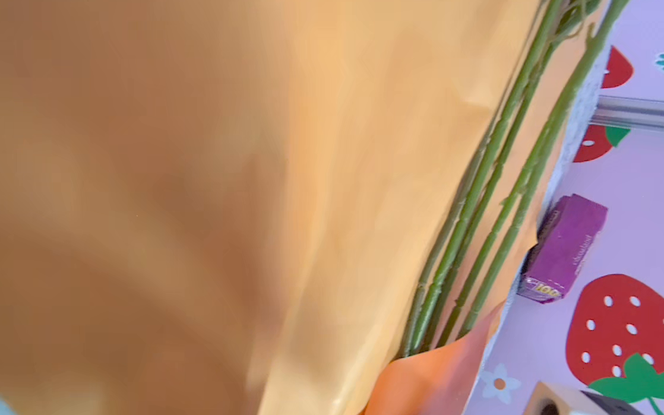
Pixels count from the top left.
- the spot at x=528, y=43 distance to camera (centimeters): 20
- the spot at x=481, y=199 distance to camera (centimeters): 23
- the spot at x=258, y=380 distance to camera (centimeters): 10
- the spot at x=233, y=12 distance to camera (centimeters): 6
